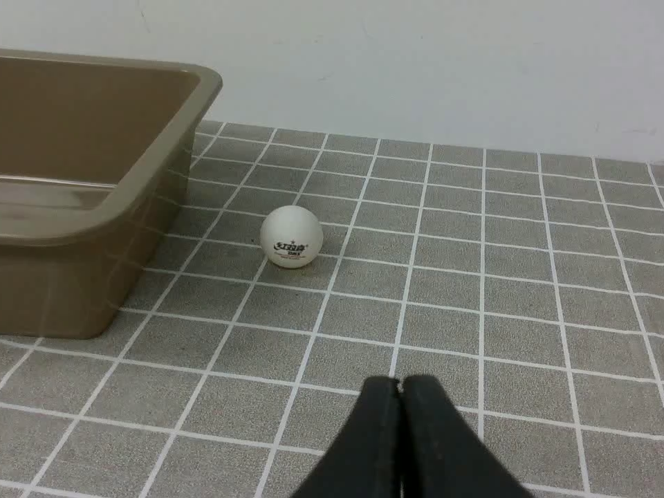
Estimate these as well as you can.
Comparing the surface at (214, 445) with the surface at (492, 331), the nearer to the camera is the surface at (214, 445).
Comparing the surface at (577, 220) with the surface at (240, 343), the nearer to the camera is the surface at (240, 343).
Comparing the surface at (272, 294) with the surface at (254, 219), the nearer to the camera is the surface at (272, 294).
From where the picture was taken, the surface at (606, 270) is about 436 millimetres away.
